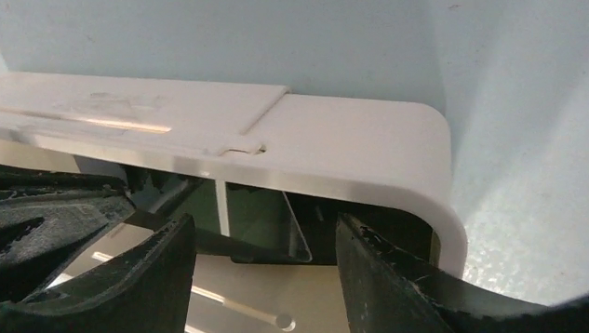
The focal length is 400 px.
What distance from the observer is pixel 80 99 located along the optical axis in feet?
0.54

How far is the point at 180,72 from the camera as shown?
17.6cm

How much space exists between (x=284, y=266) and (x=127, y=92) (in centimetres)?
10.5

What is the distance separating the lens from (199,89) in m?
0.16

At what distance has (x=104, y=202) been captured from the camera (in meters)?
0.16

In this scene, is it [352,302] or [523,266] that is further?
[523,266]

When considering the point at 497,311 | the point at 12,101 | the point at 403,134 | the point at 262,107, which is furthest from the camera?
the point at 12,101

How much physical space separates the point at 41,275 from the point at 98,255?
49 mm

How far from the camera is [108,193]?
0.17 metres

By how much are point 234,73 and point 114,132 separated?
5.5 centimetres

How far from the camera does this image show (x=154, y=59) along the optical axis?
178 mm

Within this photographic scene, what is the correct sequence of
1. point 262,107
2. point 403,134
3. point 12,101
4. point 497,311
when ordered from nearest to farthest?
point 497,311 → point 403,134 → point 262,107 → point 12,101

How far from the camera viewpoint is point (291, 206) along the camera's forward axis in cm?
16.7

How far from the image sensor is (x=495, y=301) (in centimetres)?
7.1

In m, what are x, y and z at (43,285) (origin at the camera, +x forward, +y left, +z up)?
(0.160, 0.107, -0.050)

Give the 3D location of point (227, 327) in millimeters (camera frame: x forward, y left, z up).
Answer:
(167, 29, -69)

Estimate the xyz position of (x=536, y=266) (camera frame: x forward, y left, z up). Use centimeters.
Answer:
(15.5, -9.0, -3.8)

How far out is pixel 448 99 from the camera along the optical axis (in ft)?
0.44

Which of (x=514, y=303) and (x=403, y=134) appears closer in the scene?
(x=514, y=303)

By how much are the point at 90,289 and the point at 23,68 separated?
0.21 m

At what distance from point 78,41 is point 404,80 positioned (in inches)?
6.22

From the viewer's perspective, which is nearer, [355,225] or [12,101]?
[355,225]

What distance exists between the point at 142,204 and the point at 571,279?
0.18 metres
